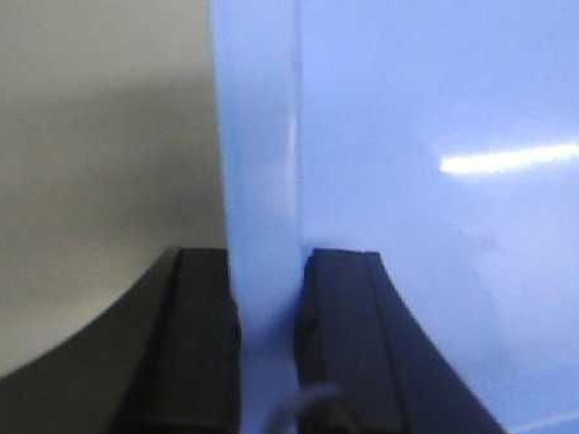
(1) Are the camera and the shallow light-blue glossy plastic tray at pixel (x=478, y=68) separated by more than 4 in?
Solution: yes
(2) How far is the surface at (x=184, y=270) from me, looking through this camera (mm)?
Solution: 104 mm
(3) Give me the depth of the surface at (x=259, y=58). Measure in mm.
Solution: 94 mm
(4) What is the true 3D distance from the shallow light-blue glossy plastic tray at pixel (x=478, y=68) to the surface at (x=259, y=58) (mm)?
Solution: 81 mm
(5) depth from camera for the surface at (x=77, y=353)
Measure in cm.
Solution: 7.8 cm
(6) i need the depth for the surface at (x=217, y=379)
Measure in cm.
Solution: 8.2 cm
